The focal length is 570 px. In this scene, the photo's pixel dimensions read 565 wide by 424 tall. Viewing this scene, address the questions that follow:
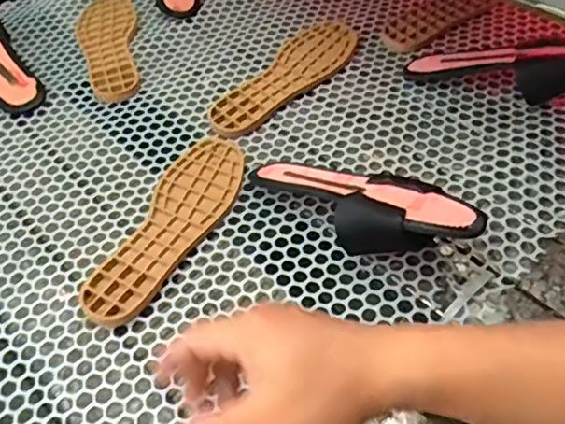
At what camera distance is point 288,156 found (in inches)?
23.44

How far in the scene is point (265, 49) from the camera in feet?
2.340

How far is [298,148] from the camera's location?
1.975ft

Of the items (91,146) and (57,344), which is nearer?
(57,344)

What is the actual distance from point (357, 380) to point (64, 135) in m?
0.486

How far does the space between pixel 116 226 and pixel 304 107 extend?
24.6 cm

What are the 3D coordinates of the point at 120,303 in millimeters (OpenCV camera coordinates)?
(-138, 77, 481)

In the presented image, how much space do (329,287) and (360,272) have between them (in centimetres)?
3.0

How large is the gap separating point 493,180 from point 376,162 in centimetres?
11.3

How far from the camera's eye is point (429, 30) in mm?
705

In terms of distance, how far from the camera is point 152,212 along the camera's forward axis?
55.1 cm

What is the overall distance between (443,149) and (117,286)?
13.56 inches

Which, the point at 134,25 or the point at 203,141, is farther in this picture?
the point at 134,25

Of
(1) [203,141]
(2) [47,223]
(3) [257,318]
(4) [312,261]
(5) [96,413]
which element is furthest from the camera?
(1) [203,141]

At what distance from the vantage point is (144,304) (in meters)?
0.487

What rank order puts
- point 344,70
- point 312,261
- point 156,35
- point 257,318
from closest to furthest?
point 257,318 < point 312,261 < point 344,70 < point 156,35

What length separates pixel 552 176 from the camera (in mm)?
533

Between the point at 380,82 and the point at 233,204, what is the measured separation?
0.236 meters

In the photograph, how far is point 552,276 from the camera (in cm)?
46.9

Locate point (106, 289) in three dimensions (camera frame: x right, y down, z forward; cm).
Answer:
(-15.1, 6.6, 48.9)

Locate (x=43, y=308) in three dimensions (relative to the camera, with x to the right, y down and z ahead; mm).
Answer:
(-208, 84, 492)

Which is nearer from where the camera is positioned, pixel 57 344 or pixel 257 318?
pixel 257 318

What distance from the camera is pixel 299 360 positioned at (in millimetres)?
286
